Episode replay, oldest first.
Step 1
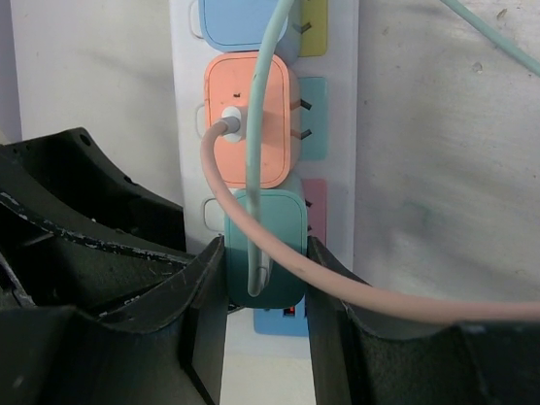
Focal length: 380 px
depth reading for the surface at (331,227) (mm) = 179
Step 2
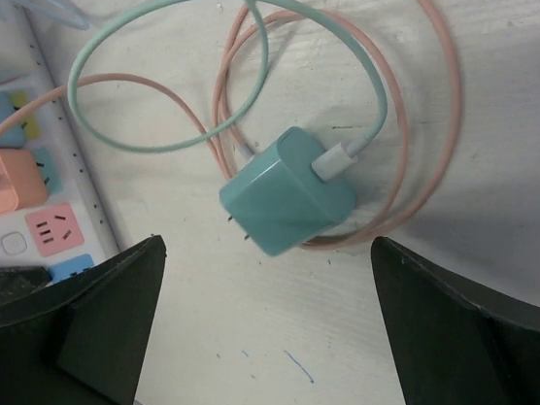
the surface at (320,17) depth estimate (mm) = 146
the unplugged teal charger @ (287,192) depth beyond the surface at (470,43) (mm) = 27
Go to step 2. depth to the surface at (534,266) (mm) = 132
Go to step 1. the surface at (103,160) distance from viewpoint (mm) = 207
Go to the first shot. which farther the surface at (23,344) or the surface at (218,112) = surface at (218,112)
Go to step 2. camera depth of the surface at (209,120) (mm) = 206
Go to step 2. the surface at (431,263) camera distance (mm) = 111
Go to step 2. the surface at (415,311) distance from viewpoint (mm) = 104
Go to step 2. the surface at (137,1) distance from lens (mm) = 210
